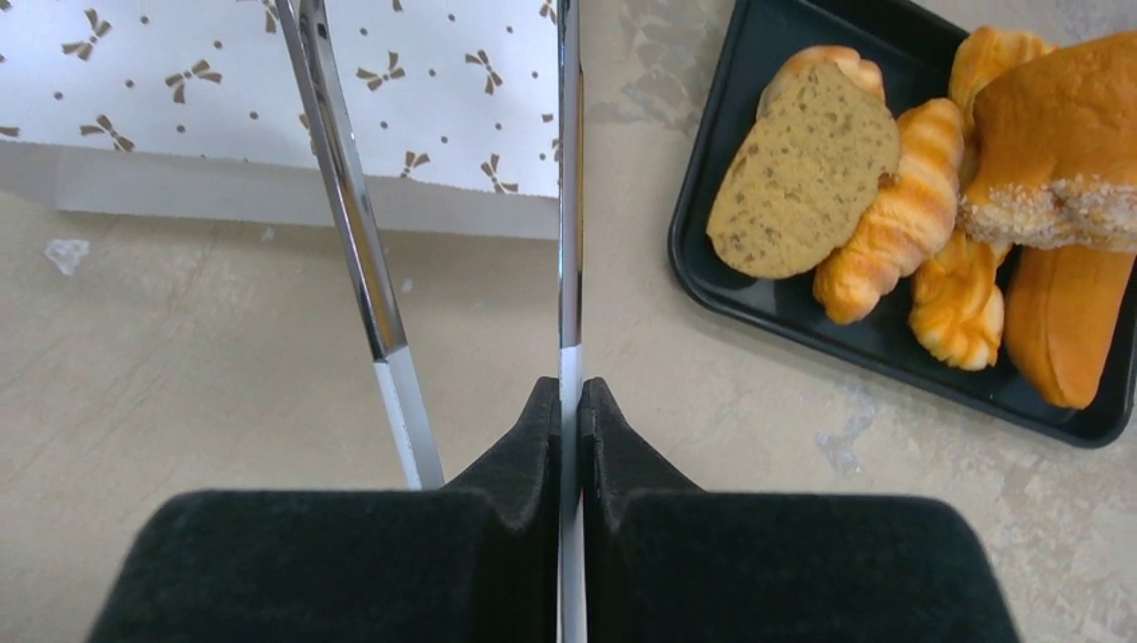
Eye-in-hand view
- the slice near 818,153 width (real) (cm): 7.4
- more distant of the paper near 136,77 / the slice near 818,153: slice
- physical length of the slice near 818,153 (cm): 11.0
